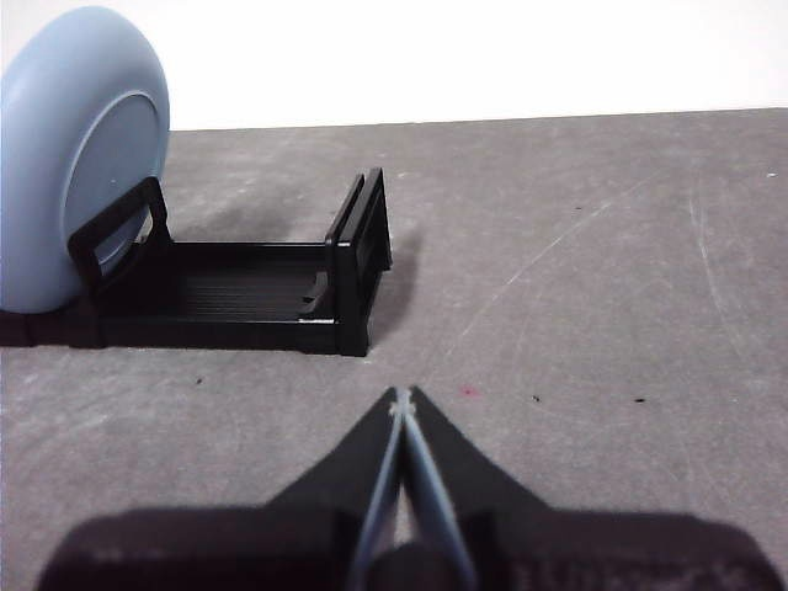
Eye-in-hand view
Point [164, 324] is 0.017 m above the tabletop.
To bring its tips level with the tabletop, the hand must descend 0.123 m.
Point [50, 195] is 0.111 m above the tabletop.
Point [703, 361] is 0.000 m above the tabletop.
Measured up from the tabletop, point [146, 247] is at 0.031 m.
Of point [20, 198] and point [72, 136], point [72, 136] is higher.
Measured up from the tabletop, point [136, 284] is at 0.015 m.
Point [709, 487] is 0.000 m above the tabletop.
